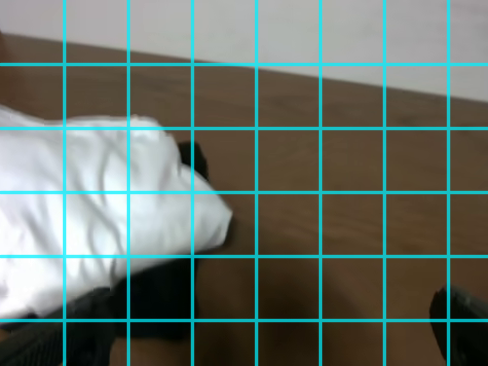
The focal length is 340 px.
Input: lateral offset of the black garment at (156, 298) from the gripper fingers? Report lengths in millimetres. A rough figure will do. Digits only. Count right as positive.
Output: -89
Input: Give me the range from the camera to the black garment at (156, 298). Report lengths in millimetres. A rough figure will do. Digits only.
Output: 247
